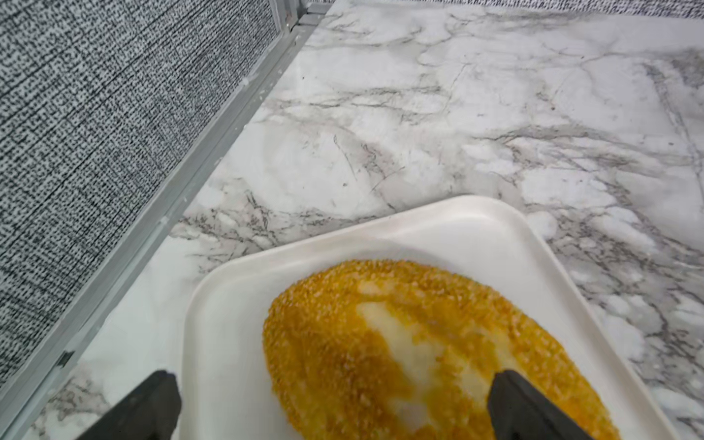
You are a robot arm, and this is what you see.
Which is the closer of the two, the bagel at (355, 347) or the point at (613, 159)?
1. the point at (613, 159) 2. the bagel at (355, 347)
2
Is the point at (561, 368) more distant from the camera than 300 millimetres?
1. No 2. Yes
1
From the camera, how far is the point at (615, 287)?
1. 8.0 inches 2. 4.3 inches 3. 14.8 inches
1
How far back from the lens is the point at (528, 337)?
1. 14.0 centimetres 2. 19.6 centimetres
1
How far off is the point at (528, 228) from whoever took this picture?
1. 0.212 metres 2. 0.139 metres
1
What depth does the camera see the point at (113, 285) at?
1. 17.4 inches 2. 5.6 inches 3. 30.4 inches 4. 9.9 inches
4
